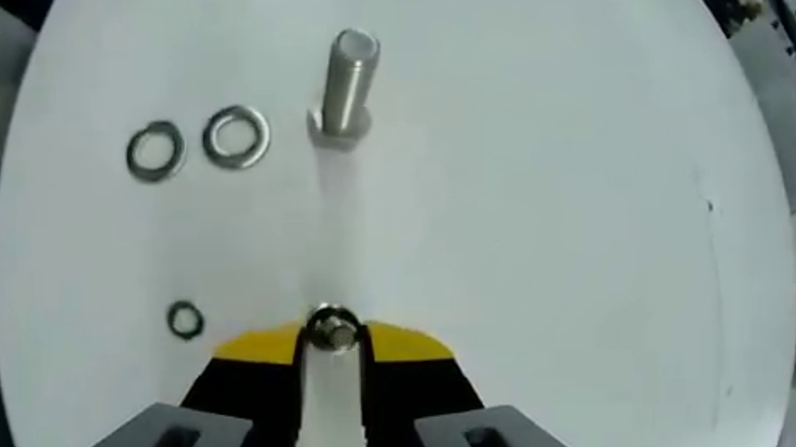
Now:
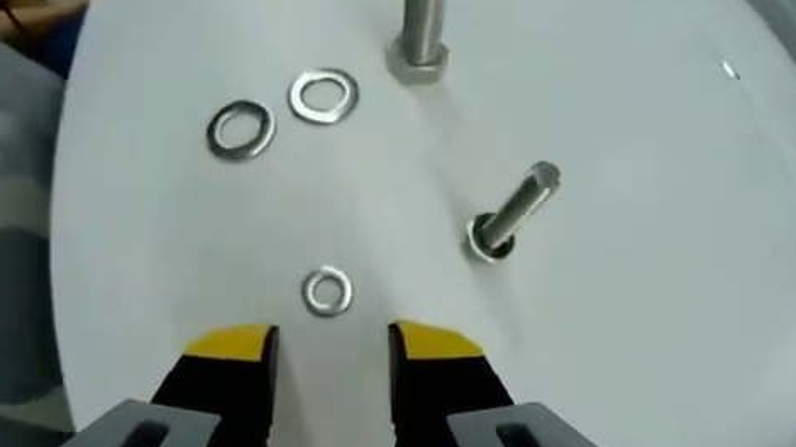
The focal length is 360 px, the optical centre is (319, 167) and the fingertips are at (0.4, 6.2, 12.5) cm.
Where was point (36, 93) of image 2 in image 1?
[7, 46]
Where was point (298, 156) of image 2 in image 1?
[195, 194]
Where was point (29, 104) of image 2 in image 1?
out of view
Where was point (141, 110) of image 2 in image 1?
[83, 103]
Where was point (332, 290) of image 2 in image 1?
[190, 318]
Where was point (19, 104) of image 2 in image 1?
out of view
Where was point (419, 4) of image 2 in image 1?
[337, 85]
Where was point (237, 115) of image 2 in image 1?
[157, 136]
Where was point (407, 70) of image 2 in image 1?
[321, 135]
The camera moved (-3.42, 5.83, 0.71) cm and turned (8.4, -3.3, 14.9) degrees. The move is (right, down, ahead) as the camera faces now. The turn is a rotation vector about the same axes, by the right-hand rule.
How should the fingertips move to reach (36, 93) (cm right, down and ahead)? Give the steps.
In image 1: (7, 46)
Lens distortion: too large to triangulate
Depth: about 20.7 cm
Right of the camera: about -21.6 cm
Down from the camera: about -5.6 cm
From the fingertips = (right, down, depth) - fingertips = (-21.6, -5.6, 20.7) - (0.4, 6.2, 12.5) = (-22.0, -11.8, 8.2) cm
Between the fingers? no
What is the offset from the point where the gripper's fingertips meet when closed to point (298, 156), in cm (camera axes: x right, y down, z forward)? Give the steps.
In image 1: (195, 194)
Lens distortion: small
With the camera's turn undone = (195, 194) rotated by (-8.4, 3.3, -14.9) degrees = (232, 276)
Disparity in y = 276 - 156 = 120 px
Pixels from centre = 276 - 167 = 109 px
Depth = (focal length * move down - pixels from centre * move ahead) / disparity = (360 * 5.83 - 109 * 0.71) / 120 = (2098.8 - 77.39) / 120 = 2021.41 / 120 = 16.8 cm
Right of the camera = (x - centre x) * depth / focal length = (298 - 319) * 16.8 / 360 = -1.0 cm
Down from the camera = (y - centre y) * depth / focal length = (156 - 167) * 16.8 / 360 = -0.5 cm
From the fingertips = (right, down, depth) - fingertips = (-1.0, -0.5, 16.8) - (0.4, 6.2, 12.5) = (-1.4, -6.7, 4.3) cm
Between the fingers? no
